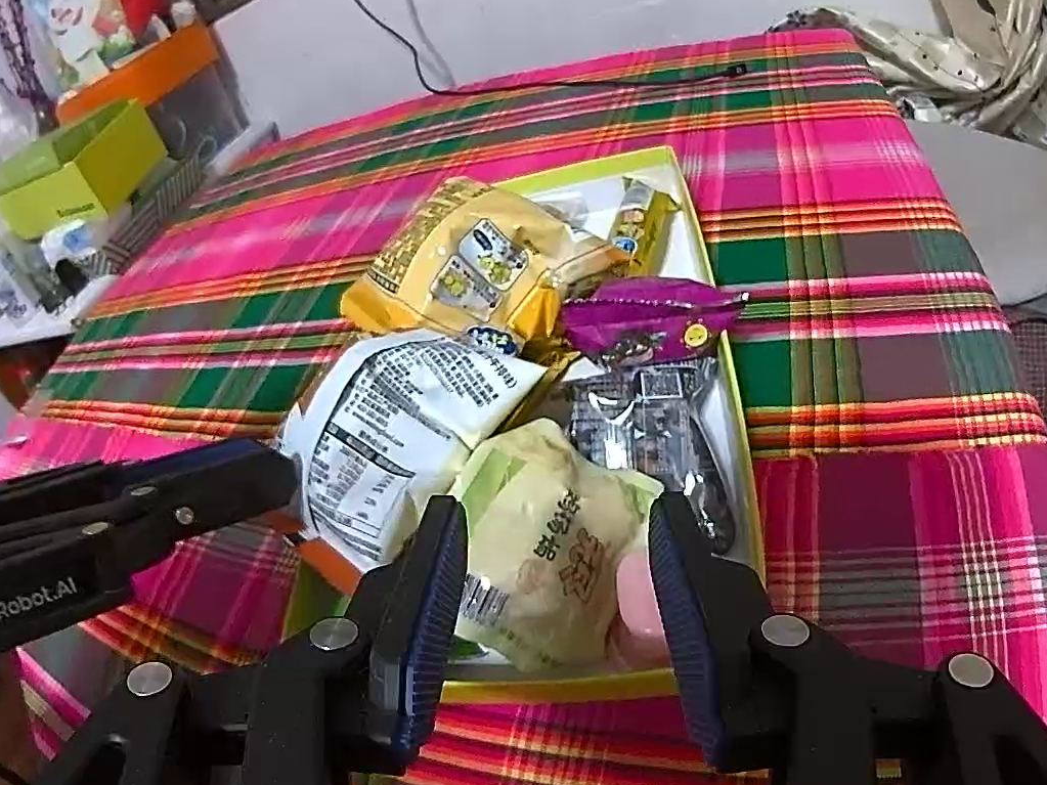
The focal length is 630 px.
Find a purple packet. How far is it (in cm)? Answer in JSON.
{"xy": [644, 319], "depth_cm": 21.6}
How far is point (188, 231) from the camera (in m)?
0.62
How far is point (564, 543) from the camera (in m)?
0.18
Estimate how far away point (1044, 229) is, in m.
0.50
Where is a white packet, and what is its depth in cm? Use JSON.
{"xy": [393, 421], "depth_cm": 19.0}
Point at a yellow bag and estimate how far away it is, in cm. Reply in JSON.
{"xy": [484, 268], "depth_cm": 24.1}
